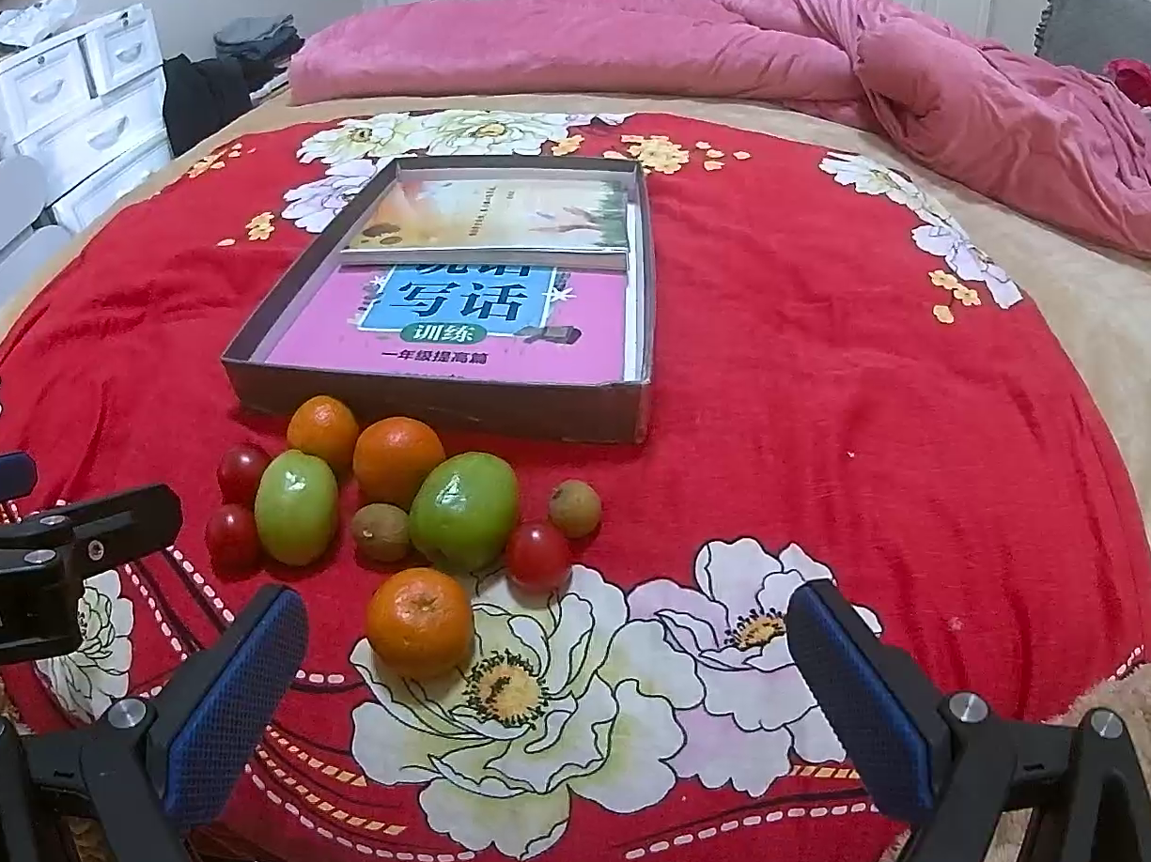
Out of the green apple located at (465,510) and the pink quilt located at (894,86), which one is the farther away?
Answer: The pink quilt is further away.
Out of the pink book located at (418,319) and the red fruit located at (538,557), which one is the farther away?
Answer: The pink book is further away.
